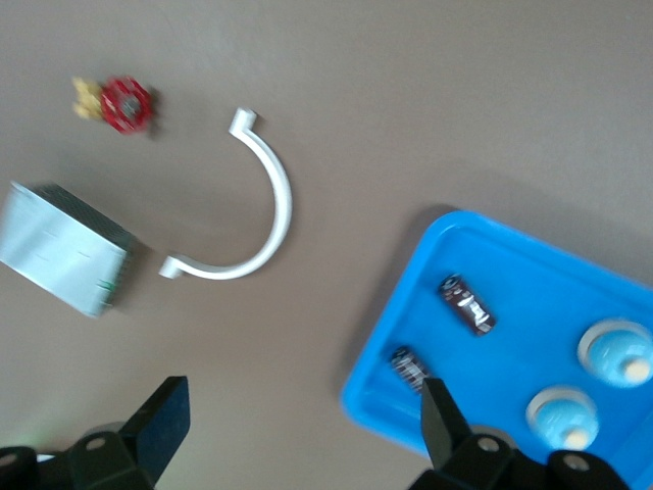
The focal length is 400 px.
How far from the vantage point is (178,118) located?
40.2 centimetres

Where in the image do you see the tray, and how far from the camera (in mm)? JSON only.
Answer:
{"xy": [531, 296], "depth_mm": 400}

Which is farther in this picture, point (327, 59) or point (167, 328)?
point (167, 328)

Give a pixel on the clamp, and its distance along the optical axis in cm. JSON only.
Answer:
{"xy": [282, 204], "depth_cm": 38.7}

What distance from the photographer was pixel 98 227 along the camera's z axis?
1.378ft

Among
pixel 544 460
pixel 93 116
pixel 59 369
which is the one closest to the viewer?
pixel 93 116

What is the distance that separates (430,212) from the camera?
393 millimetres

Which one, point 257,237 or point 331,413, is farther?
point 331,413

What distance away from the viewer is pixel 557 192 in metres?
0.371

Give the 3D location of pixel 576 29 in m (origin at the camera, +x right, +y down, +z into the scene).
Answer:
(0.210, -0.187, 0.333)

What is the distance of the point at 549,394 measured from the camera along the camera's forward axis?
1.369 feet

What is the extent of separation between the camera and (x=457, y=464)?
0.096 metres

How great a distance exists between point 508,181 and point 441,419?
312 mm

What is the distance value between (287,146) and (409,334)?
23.7cm

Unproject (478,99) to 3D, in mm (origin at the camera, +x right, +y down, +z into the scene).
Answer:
(135, -137, 359)

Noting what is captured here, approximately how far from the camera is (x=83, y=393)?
1.716 ft

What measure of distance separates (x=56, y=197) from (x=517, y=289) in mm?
496

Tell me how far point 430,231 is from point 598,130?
6.87 inches

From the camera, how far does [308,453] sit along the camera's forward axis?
499 millimetres
